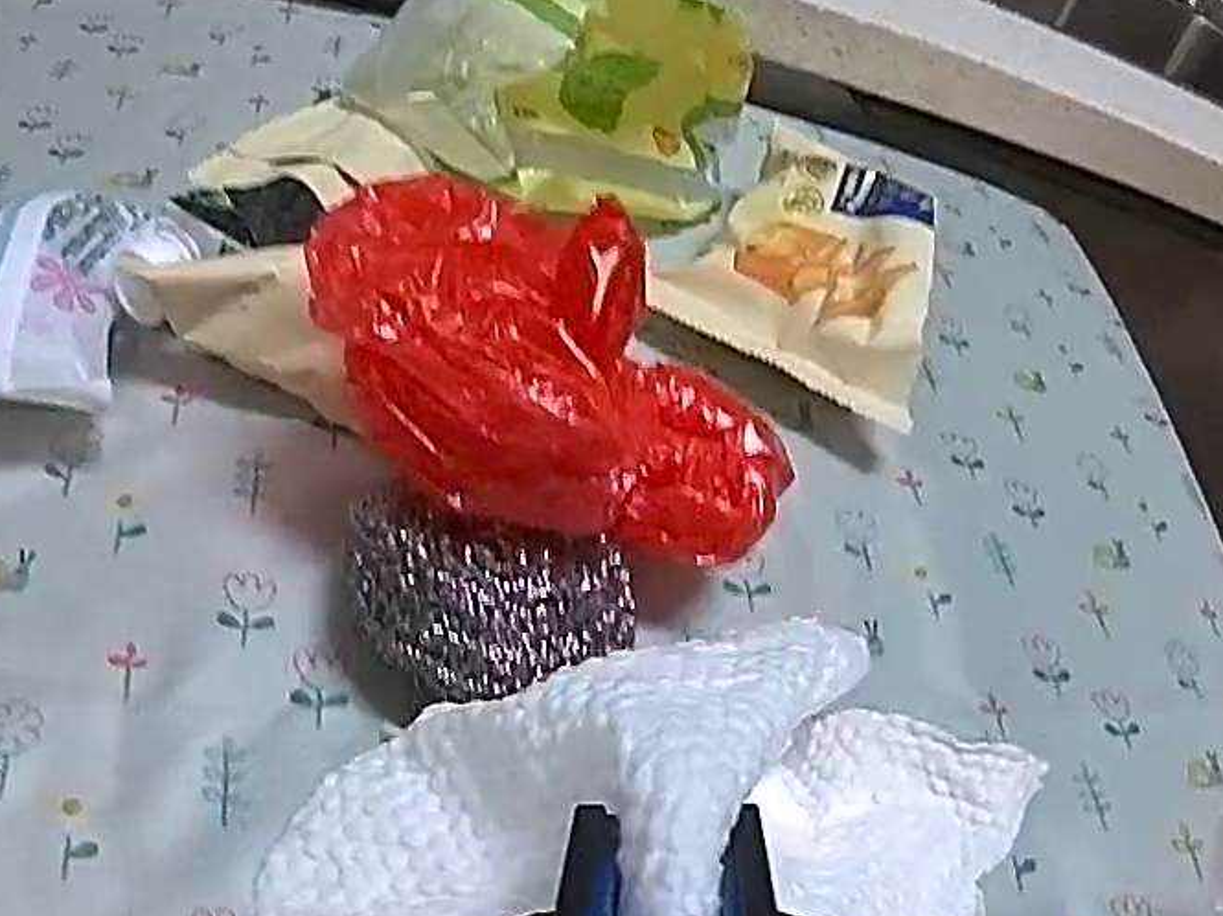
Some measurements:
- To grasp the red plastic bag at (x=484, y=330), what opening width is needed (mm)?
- 68 millimeters.
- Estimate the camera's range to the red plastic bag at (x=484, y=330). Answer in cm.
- 25.6 centimeters.
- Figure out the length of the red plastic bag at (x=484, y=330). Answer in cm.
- 11.7 centimeters.
